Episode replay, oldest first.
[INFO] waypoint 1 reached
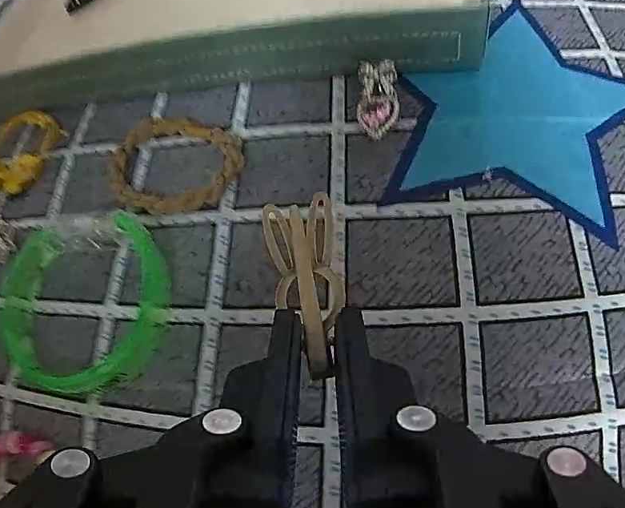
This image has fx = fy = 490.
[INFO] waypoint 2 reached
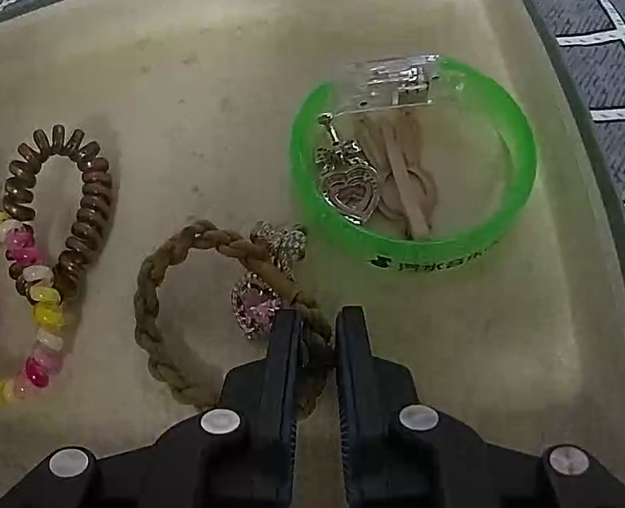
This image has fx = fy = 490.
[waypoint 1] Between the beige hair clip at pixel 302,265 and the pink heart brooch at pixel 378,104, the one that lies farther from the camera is the pink heart brooch.
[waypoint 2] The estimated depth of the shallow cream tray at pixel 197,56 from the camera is 19 cm.
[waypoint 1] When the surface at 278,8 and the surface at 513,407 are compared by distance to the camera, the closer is the surface at 513,407.
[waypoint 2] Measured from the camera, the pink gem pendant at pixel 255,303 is 14 cm away.
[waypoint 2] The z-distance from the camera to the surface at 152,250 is 15 cm.
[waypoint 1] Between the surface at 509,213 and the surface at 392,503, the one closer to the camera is the surface at 392,503.
